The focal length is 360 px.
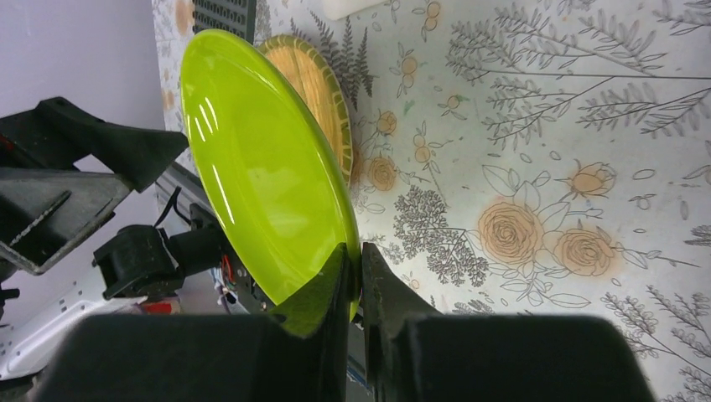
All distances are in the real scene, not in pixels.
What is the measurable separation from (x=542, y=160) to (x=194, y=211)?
53.4cm

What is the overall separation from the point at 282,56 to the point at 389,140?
127 millimetres

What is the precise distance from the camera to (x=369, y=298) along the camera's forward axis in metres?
0.087

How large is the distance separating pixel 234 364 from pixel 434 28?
0.238 meters

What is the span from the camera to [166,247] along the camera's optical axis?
0.474m

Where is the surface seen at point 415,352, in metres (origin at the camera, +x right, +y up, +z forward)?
(0.005, -0.013, 0.032)

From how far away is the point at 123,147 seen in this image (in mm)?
299

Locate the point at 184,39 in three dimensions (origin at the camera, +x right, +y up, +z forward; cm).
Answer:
(-23.9, 22.7, 49.3)

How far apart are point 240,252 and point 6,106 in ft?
1.949

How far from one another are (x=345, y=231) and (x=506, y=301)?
0.153 metres

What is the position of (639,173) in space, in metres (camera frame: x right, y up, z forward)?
(0.131, 0.015, 0.168)

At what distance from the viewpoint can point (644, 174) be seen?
16.7cm

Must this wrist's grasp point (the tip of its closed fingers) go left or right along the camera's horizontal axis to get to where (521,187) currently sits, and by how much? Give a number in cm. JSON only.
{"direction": "right", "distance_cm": 9.5}

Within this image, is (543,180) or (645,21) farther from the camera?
(543,180)

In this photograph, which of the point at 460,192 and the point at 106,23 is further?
the point at 106,23

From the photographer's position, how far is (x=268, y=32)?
352 mm

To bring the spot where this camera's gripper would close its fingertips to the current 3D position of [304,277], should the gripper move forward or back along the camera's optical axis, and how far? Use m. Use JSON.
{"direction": "forward", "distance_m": 0.053}

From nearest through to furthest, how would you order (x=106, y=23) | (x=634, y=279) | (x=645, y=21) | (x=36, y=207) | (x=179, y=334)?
(x=179, y=334) → (x=645, y=21) → (x=634, y=279) → (x=36, y=207) → (x=106, y=23)

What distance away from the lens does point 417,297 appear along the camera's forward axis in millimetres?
87

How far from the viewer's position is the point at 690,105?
0.151 m

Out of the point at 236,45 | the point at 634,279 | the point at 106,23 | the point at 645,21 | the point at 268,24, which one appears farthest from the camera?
the point at 106,23

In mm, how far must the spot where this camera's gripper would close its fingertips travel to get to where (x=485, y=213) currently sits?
113

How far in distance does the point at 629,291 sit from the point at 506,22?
0.154 metres

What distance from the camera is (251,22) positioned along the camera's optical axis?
36.2 cm

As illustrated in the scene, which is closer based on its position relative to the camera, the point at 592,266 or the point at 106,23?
the point at 592,266

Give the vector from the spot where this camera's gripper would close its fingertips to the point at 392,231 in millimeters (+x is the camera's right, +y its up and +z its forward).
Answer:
(28, -3, 141)

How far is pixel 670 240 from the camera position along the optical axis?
0.541 feet
